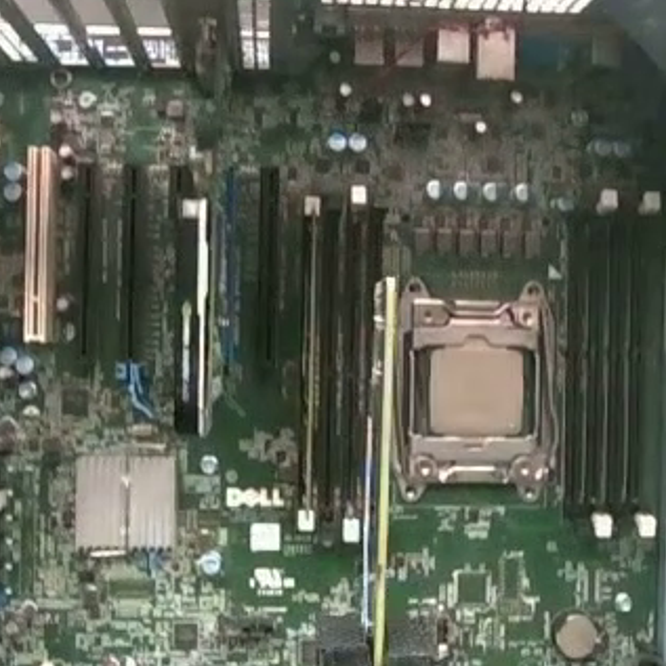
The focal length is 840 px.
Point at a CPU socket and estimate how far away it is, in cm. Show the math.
Location: (477, 358)
Opposite edges: (476, 301), (476, 482)
Apparent span = 482 - 301 = 181 px
Actual span ≈ 8.3 cm
Distance from the camera = focal length * actual span / apparent span = 840 * 8.3 / 181 = 38.5 cm
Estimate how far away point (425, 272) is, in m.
0.39
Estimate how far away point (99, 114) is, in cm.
38.0
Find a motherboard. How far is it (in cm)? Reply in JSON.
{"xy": [188, 251], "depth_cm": 31.2}
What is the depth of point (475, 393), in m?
0.38
